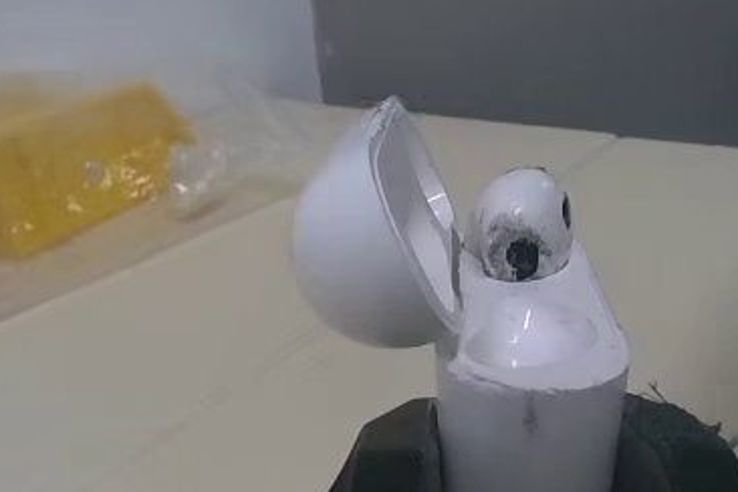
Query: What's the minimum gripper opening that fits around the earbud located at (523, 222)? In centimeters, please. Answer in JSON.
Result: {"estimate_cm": 1.1}
